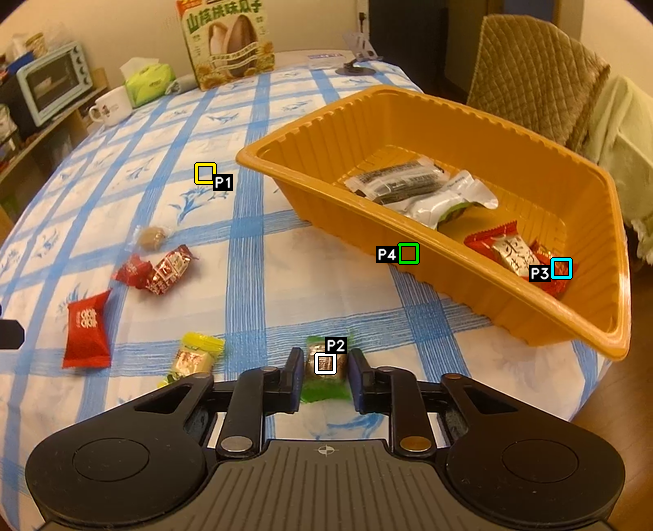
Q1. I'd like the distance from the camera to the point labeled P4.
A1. Around 7.2 inches.

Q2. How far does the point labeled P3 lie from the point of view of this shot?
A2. Around 7.1 inches.

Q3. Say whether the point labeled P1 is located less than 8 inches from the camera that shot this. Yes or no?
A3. No.

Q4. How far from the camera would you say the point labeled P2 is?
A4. Around 5.2 inches.

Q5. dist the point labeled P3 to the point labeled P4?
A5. Around 5.0 inches.

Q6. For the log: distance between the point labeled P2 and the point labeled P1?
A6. Around 10.9 inches.

